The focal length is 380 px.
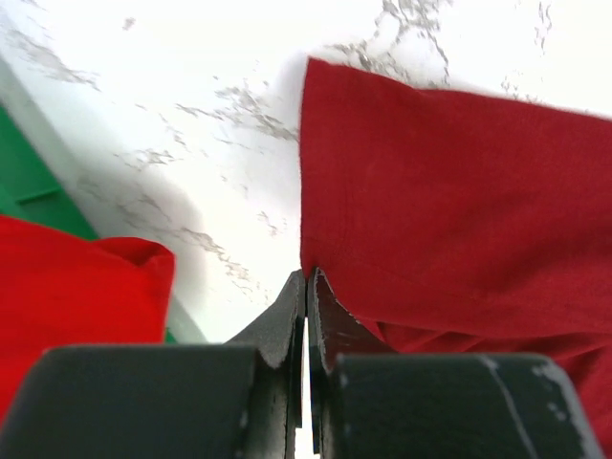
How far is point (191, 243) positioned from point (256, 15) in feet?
0.498

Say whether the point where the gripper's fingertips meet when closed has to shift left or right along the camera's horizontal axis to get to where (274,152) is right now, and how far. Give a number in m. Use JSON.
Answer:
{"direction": "left", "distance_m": 0.021}

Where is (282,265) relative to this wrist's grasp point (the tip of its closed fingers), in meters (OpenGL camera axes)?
(-0.018, -0.005, -0.110)

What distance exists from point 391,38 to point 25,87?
9.49 inches

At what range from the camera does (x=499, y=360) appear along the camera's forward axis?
33 millimetres

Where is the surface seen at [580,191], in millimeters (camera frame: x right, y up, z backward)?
(152, 22, -210)

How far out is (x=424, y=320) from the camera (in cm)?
23.2

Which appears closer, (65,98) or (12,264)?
(12,264)

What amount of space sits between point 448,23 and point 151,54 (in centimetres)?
17.3

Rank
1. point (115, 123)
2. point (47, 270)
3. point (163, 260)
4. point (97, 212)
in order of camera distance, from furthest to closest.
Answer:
point (97, 212) → point (115, 123) → point (163, 260) → point (47, 270)

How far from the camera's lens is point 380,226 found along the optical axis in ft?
0.743

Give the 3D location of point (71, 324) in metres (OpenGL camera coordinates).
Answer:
(-0.128, -0.050, -0.197)

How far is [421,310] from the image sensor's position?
0.231 metres

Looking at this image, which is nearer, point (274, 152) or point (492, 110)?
point (492, 110)

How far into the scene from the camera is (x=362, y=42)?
0.676 ft

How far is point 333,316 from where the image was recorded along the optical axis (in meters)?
0.097

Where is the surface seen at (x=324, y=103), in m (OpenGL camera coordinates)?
(0.008, 0.073, -0.215)

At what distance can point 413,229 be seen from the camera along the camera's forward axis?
22.5cm

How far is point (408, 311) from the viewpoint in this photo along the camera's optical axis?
232 mm

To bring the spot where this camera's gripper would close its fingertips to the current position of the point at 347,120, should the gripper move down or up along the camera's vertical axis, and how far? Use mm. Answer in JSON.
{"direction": "up", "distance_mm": 82}

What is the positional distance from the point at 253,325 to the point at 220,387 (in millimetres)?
60

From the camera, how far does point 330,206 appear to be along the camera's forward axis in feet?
0.744

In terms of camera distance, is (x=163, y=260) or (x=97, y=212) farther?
(x=97, y=212)

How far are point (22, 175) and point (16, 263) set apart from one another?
77mm

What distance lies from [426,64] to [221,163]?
13.6cm

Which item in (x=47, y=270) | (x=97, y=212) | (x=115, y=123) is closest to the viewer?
(x=47, y=270)

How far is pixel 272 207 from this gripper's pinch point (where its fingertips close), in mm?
106
